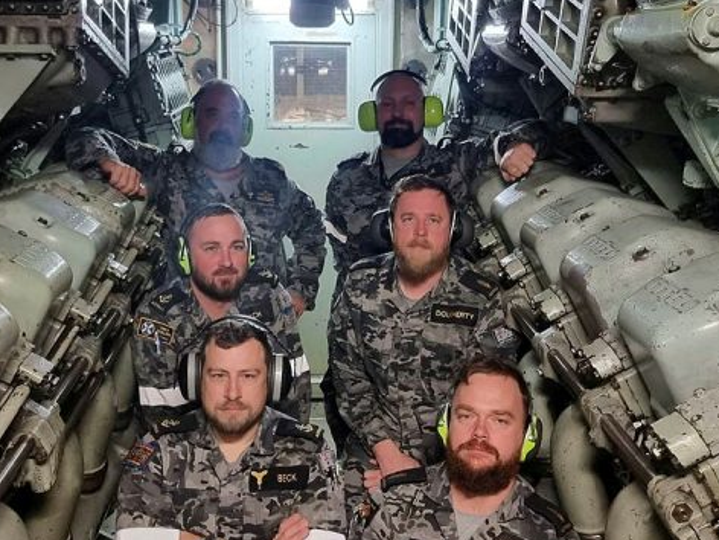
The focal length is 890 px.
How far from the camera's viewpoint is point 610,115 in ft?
11.8

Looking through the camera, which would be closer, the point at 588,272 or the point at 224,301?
the point at 588,272

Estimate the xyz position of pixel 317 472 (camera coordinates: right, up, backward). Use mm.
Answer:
(-137, -656, -2891)

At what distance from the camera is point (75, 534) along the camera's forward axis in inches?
153

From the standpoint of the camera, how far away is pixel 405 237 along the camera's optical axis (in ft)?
12.3

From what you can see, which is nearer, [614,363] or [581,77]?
[614,363]

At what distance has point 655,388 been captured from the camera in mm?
2625

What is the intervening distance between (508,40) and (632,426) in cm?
272

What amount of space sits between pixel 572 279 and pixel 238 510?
151cm

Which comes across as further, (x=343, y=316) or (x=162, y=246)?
(x=162, y=246)

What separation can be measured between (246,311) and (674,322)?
2.19 m

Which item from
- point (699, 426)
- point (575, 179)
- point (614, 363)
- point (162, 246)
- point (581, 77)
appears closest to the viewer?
point (699, 426)

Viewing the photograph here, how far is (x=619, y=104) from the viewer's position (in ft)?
11.8

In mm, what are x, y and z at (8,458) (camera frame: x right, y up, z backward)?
(-1105, -592, -2765)

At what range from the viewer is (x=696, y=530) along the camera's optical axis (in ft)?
7.44

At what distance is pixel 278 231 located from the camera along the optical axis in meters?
5.49

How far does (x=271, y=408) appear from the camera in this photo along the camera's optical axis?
3182 millimetres

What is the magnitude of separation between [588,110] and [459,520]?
70.5 inches

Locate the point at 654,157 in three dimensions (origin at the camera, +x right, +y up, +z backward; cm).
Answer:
(130, 49, -397)

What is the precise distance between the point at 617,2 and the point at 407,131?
2.23m

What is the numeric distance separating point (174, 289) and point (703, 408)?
8.35 ft

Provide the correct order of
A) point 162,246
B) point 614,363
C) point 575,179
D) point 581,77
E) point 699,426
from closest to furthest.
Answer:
point 699,426 → point 614,363 → point 581,77 → point 575,179 → point 162,246

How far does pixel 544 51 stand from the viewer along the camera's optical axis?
4151 mm
